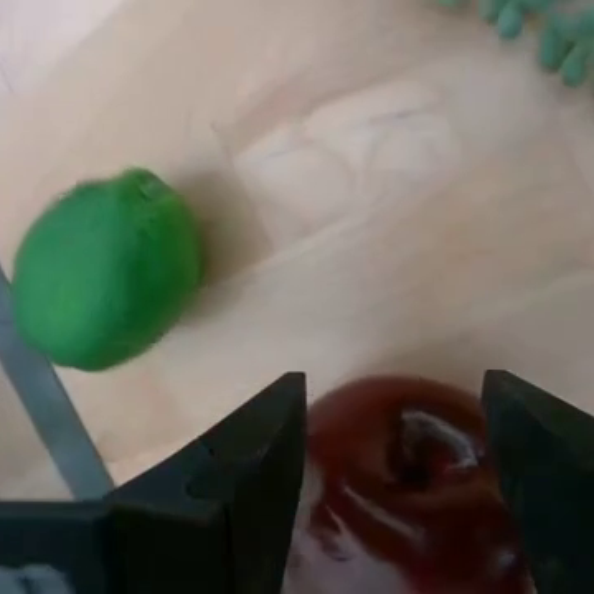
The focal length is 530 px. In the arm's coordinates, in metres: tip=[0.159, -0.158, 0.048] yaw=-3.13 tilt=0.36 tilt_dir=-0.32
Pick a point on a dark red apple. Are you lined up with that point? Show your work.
Dark red apple: pixel (410, 480)
Going straight down, the gripper lands at: (439, 318)
Error right in the image ~ 0.004 m
Error up in the image ~ -0.021 m
Image right, in the arm's axes = (cos(yaw), sin(yaw)) = (cos(-3.13), sin(-3.13)) = (-1.000, -0.012)
Image up, in the arm's axes = (-sin(yaw), cos(yaw)) = (0.012, -1.000)
Move = error right * image right + error up * image up = 0.004 * (-1.000, -0.012) + (-0.021) * (0.012, -1.000) = (-0.004, 0.021) m
Goal = tip + move = (0.159, -0.158) + (-0.004, 0.021) = (0.155, -0.137) m
Distance to move = sqrt((-0.004)**2 + 0.021**2) = 0.021 m
Lined up (within 0.02 m)? 0.021 >= 0.02, so no
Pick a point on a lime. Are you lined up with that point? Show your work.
Lime: pixel (106, 268)
Going straight down, the gripper lands at: (439, 318)
Error right in the image ~ -0.083 m
Error up in the image ~ 0.017 m
Image right, in the arm's axes = (cos(yaw), sin(yaw)) = (cos(-3.13), sin(-3.13)) = (-1.000, -0.012)
Image up, in the arm's axes = (-sin(yaw), cos(yaw)) = (0.012, -1.000)
Move = error right * image right + error up * image up = -0.083 * (-1.000, -0.012) + 0.017 * (0.012, -1.000) = (0.083, -0.016) m
Goal = tip + move = (0.159, -0.158) + (0.083, -0.016) = (0.242, -0.174) m
Distance to move = sqrt(0.083**2 + (-0.016)**2) = 0.085 m
Lined up (within 0.02 m)? 0.085 >= 0.02, so no
